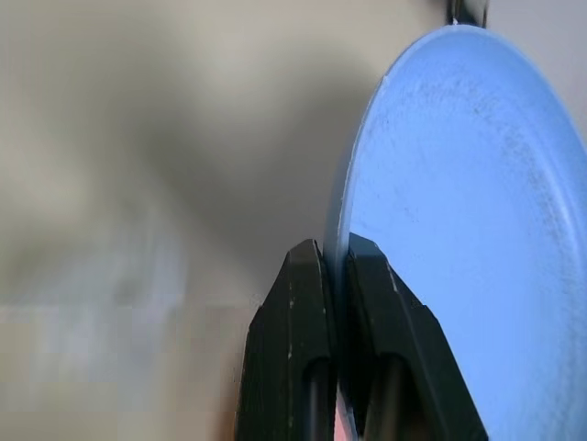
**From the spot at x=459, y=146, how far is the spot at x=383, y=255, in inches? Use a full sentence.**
Measured point to point, the spot at x=459, y=146 and the spot at x=383, y=255 are 4.2 in apart.

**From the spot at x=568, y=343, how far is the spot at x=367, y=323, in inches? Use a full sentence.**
Measured point to point, the spot at x=568, y=343 and the spot at x=367, y=323 are 7.3 in apart.

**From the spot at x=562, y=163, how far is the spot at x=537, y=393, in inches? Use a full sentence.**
Measured point to point, the spot at x=562, y=163 and the spot at x=537, y=393 are 4.8 in apart.

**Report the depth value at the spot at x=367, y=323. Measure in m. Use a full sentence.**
Relative to the camera, the spot at x=367, y=323 sits at a depth of 0.064 m.

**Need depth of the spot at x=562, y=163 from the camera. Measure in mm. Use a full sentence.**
The camera is separated from the spot at x=562, y=163 by 199 mm.

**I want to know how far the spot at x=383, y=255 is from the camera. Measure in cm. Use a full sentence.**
The spot at x=383, y=255 has a depth from the camera of 7.7 cm.

